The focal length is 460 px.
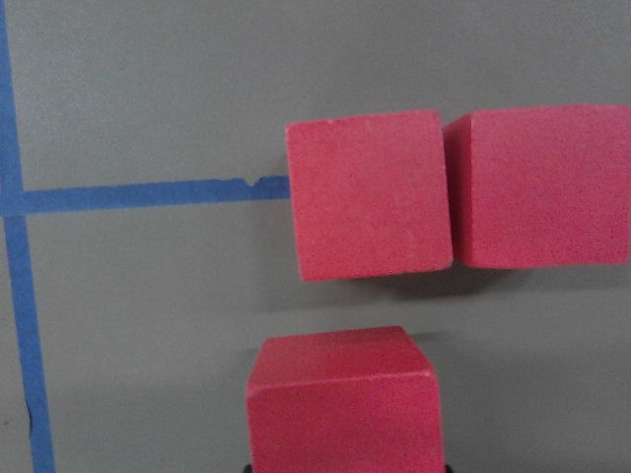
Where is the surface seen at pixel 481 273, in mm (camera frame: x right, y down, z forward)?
(72, 15, 197)

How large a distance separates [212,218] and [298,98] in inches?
2.47

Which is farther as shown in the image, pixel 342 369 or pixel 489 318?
pixel 489 318

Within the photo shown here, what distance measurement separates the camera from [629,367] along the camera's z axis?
199 millimetres

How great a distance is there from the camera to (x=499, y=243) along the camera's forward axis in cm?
14.5

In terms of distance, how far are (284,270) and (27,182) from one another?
0.117m

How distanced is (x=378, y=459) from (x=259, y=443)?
0.109ft

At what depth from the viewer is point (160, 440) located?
205 millimetres

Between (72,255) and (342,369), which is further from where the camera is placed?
(72,255)

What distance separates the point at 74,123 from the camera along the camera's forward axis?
0.195 m

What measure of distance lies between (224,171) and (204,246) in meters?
0.033

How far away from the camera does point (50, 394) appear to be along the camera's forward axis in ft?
0.669

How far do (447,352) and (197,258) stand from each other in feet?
0.381

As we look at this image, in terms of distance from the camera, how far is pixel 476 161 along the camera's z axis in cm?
14.4

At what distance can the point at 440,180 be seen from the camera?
145mm

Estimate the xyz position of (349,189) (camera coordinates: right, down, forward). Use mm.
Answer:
(11, -16, 146)

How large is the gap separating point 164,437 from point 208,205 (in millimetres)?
106

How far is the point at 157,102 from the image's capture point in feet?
0.636

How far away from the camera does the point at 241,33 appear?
0.191 meters

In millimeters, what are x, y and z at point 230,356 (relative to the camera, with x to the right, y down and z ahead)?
(-38, 52, 202)
